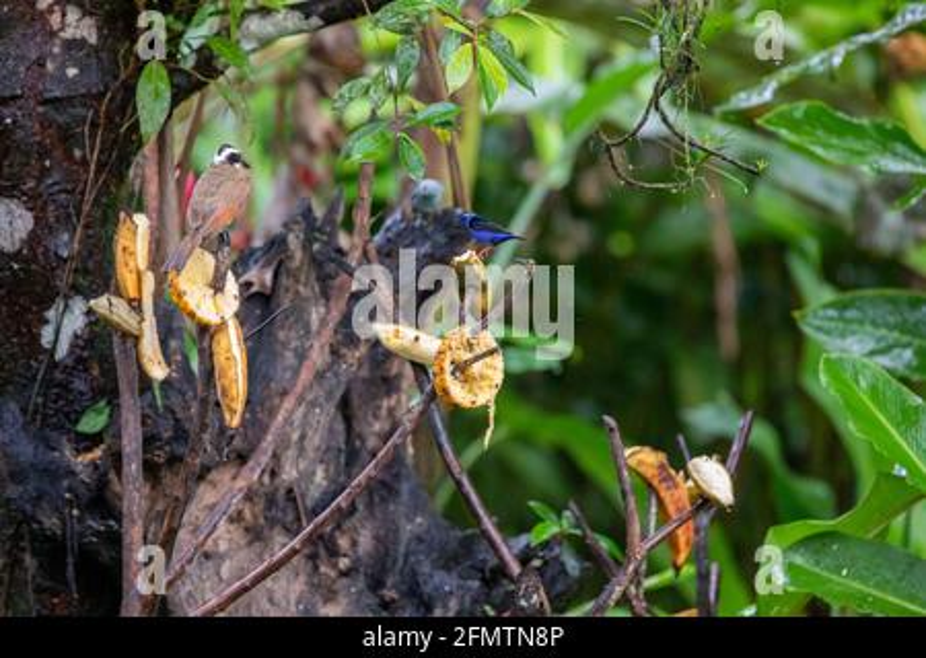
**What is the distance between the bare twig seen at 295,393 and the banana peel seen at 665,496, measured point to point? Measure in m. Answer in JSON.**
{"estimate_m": 0.50}

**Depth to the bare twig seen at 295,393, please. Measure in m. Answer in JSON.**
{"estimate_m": 2.74}

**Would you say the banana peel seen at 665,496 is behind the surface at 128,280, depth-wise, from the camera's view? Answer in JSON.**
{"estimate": true}

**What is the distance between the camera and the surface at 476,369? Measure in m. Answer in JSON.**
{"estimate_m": 2.52}

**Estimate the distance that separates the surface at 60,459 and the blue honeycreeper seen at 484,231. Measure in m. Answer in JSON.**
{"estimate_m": 0.59}

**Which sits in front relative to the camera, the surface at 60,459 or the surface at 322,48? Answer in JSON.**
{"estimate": "surface at 60,459"}

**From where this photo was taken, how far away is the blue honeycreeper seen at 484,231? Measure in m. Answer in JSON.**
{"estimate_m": 2.75}

